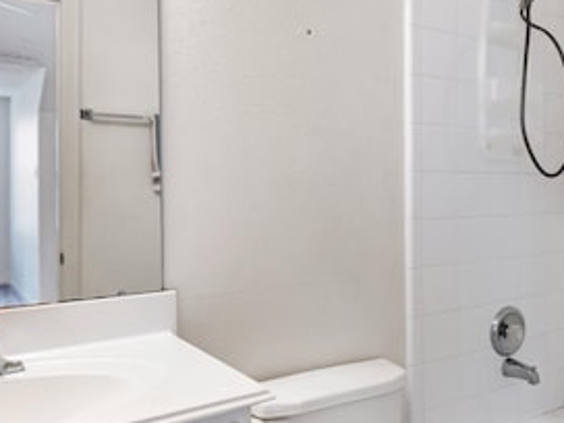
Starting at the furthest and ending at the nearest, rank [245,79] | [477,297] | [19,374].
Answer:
[477,297]
[245,79]
[19,374]

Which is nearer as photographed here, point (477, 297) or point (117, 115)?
point (117, 115)

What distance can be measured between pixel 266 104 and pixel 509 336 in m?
1.09

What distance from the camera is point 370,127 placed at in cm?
178

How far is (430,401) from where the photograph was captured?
187 cm

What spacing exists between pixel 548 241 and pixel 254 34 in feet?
4.12

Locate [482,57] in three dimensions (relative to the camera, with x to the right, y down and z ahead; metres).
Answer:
(0.64, -0.50, 1.90)

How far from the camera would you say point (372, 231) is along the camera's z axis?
180 centimetres

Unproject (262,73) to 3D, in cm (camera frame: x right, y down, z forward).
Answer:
(-4, -36, 163)

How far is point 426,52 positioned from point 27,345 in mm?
1276

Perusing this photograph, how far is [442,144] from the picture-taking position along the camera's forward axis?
73.7 inches

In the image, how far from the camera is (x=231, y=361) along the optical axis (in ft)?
5.34

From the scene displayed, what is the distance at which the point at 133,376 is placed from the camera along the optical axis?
1268mm

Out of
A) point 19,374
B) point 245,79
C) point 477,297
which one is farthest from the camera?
point 477,297

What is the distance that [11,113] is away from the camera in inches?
57.2

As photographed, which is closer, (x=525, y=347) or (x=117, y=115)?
(x=117, y=115)

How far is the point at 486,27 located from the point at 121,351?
1407mm

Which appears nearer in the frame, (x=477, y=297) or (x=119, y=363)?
(x=119, y=363)

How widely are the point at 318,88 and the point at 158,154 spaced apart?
47 cm

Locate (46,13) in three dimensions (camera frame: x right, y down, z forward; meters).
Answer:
(-0.50, -0.44, 1.47)

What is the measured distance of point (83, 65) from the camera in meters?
1.50

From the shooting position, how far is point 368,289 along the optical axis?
1800 millimetres

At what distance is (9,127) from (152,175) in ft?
0.98
